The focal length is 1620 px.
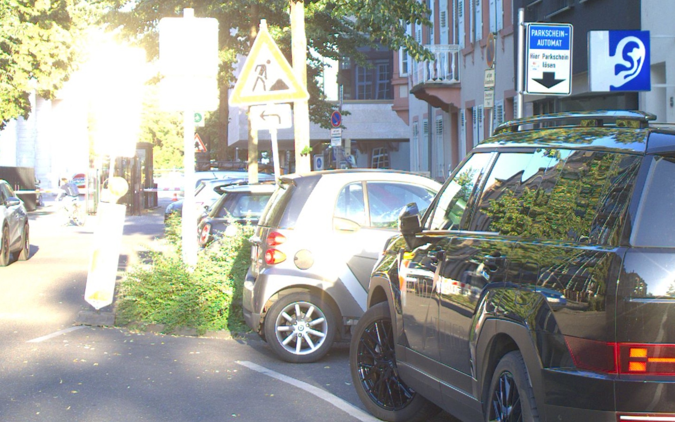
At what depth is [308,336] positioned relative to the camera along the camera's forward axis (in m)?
12.9

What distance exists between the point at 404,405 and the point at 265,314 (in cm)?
363

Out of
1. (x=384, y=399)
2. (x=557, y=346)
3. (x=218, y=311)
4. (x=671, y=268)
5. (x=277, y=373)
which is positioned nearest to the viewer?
(x=671, y=268)

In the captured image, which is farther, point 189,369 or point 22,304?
point 22,304

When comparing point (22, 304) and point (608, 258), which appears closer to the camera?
point (608, 258)

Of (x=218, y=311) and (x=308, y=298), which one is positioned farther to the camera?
(x=218, y=311)

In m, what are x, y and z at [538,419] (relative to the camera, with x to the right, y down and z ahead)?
(0.82, 0.84, 6.63)

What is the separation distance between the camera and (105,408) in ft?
34.1

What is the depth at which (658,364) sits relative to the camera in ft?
19.7

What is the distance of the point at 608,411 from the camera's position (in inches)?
242

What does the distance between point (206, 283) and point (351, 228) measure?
3.47 meters

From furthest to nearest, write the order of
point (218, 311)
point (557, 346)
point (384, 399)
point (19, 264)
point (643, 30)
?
point (19, 264)
point (643, 30)
point (218, 311)
point (384, 399)
point (557, 346)

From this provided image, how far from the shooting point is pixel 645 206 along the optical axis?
610 centimetres

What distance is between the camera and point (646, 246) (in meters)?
6.01

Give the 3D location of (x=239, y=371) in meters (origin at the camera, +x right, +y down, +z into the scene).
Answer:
(-0.76, 1.24, 12.62)

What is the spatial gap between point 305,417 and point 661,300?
14.5ft

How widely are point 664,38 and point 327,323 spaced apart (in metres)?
10.1

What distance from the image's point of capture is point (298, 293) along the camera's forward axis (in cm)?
1313

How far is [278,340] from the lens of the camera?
14.2 m

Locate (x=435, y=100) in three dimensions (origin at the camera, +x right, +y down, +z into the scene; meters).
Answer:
(2.84, -3.18, 47.18)

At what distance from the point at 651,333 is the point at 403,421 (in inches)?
146

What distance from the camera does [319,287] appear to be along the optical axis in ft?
42.4

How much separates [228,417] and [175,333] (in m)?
5.82
